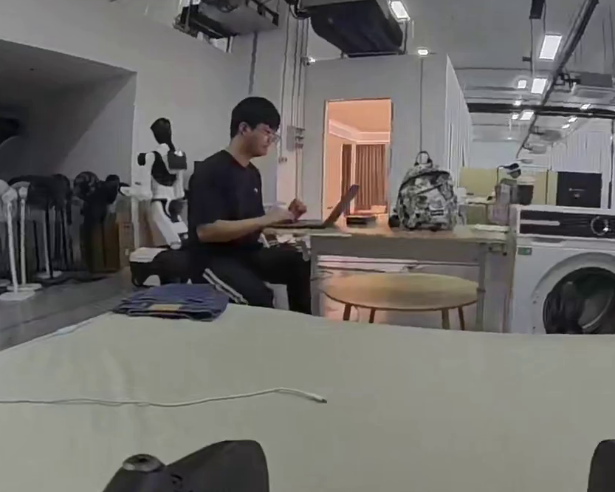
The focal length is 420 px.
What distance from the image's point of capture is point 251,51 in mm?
6279

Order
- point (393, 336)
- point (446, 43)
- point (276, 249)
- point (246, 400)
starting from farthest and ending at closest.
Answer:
point (446, 43) → point (276, 249) → point (393, 336) → point (246, 400)

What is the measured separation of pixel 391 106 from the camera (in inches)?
245.00

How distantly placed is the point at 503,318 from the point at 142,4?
248.32 inches

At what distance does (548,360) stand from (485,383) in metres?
0.173

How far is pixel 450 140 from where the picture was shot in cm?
649.1

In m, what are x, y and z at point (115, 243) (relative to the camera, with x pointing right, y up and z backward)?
(-2.247, 0.036, -4.669)

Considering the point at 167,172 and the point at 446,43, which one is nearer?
the point at 167,172

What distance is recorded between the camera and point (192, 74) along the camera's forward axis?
5.546 m

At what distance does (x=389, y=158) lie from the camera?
251.32 inches

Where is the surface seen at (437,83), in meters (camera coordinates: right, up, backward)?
(1.887, 2.514, -5.918)

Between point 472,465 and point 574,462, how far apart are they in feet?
0.423

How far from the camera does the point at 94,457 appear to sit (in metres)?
0.451

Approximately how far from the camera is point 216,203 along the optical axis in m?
1.765

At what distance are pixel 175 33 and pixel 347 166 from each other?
3.532 meters

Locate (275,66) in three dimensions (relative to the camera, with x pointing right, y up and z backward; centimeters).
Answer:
(-60.3, 272.5, -617.6)

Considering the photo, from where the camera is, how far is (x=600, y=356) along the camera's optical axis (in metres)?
0.676

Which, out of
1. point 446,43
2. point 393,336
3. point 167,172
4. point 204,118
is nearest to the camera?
point 393,336

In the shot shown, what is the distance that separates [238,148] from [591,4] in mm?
5392

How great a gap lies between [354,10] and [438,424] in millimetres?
5562

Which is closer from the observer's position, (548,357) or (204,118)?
(548,357)

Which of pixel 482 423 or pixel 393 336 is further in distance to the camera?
pixel 393 336

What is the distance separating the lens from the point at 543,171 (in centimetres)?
687.7
